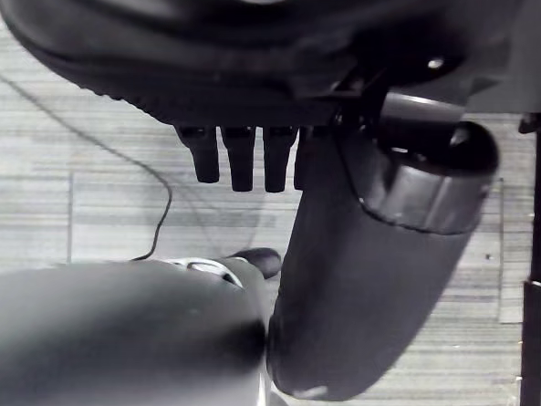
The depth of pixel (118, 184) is 0.653 meters.
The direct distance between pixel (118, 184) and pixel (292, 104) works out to 0.687 meters.
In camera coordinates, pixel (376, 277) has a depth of 0.064 meters.
